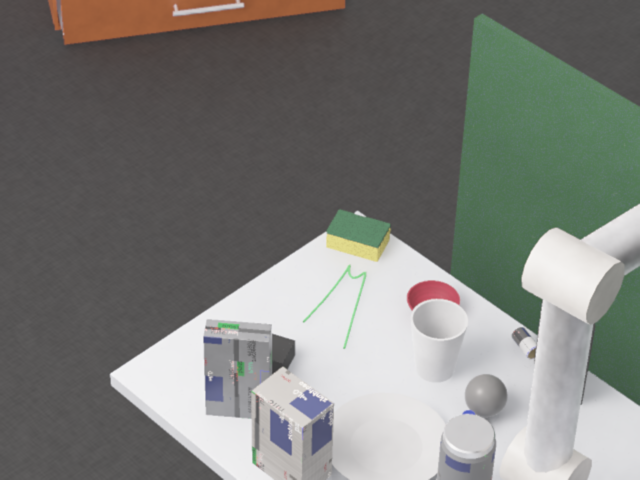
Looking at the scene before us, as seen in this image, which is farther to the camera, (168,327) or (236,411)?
(168,327)

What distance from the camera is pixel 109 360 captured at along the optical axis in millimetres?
3863

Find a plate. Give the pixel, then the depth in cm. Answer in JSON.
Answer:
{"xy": [386, 438], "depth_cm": 292.6}

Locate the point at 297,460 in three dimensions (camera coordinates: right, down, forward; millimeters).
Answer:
(-33, 320, 2787)

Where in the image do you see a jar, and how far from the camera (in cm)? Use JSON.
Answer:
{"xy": [467, 449], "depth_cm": 271.8}

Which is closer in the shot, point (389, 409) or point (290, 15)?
point (389, 409)

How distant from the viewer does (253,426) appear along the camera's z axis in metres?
2.83

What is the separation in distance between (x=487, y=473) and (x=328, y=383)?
358 millimetres

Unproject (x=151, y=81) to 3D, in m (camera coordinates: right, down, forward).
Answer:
(-0.396, -0.373, 4.514)

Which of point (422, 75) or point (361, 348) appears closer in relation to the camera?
point (361, 348)

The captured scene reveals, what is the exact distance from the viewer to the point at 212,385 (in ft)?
9.54

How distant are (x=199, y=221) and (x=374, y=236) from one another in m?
1.03

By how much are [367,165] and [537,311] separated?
0.87 m

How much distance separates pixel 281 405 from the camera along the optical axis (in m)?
2.76

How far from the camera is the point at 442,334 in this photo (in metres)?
3.03

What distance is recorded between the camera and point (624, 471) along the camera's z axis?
2.89 meters

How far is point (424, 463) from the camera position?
288.5 cm

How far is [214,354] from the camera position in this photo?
286.1 centimetres

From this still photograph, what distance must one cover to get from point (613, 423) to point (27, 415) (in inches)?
50.99
